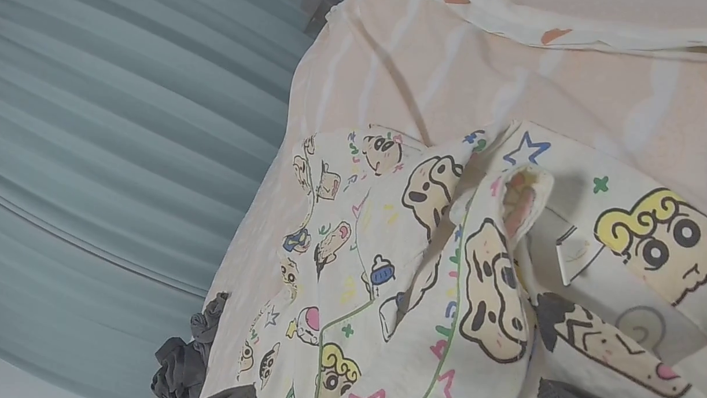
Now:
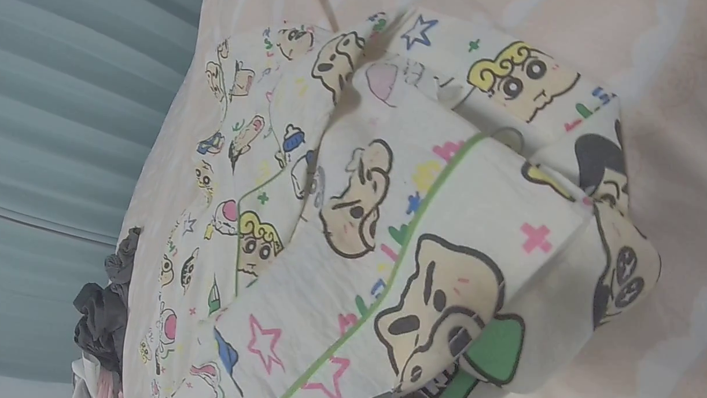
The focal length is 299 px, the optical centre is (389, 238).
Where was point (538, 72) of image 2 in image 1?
[689, 237]
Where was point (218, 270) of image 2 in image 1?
[297, 379]
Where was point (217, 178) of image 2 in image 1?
[302, 279]
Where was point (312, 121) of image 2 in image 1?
[403, 258]
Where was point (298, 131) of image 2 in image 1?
[388, 264]
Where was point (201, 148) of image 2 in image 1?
[287, 244]
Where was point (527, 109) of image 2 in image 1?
[674, 288]
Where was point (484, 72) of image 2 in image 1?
[617, 226]
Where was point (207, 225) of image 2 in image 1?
[289, 321]
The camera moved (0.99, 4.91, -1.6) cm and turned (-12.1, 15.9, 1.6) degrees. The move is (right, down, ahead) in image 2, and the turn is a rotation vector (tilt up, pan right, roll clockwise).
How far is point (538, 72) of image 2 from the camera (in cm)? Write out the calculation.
Match in image 1: (689, 237)
Lens distortion: too large to triangulate
Depth by eye ≈ 10.9 cm
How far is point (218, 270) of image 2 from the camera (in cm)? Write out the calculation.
Match in image 1: (297, 379)
Lens distortion: too large to triangulate
Depth by eye ≈ 25.5 cm
